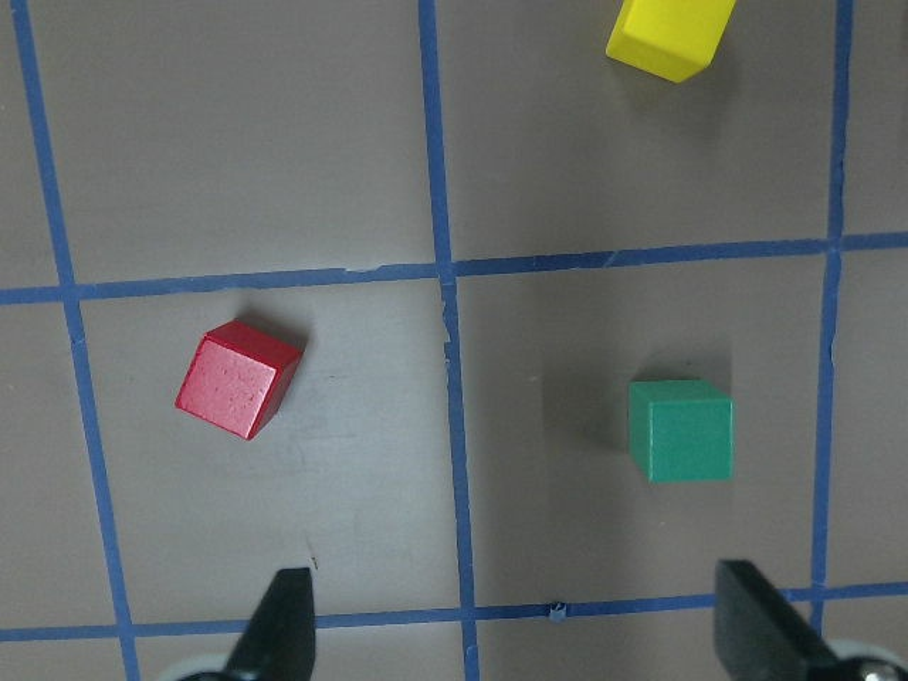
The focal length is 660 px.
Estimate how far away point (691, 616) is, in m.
0.45
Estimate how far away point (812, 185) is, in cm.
40.1
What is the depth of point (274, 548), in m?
0.45
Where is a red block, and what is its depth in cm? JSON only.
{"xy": [239, 376], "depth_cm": 37.4}
